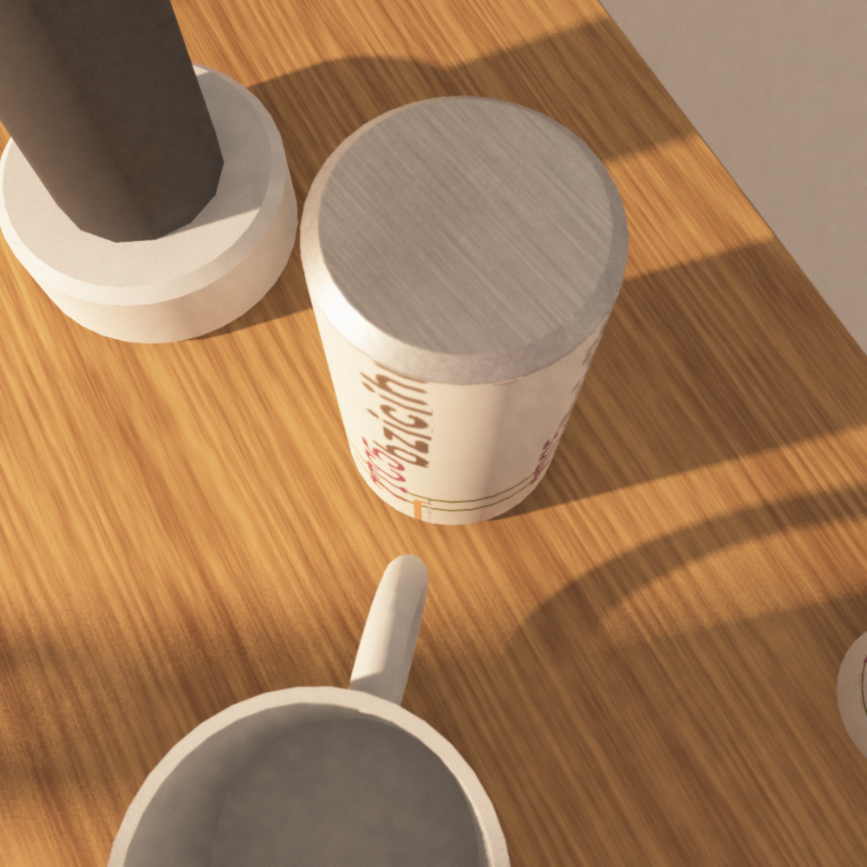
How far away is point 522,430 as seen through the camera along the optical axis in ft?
0.696

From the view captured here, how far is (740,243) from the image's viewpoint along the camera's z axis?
322 millimetres

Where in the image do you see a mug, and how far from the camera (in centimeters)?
[321,772], 26.2 centimeters

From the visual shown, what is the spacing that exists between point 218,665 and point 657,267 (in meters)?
0.192

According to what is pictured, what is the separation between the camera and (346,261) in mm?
181

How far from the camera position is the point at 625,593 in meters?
0.283

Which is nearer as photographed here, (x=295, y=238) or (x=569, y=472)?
(x=569, y=472)

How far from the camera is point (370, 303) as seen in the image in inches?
7.03

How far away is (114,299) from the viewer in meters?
0.279

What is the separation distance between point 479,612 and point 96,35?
7.18 inches

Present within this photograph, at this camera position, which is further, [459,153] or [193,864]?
[193,864]

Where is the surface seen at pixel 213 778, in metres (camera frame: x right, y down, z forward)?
(-0.054, 0.085, 0.230)

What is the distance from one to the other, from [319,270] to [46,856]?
187 mm

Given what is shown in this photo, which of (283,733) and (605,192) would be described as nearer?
(605,192)

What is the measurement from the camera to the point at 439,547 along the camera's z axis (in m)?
0.287

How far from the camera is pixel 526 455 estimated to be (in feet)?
0.772

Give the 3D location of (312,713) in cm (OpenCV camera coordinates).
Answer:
(-3.0, 6.9, 23.0)

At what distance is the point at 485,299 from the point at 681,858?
174 mm
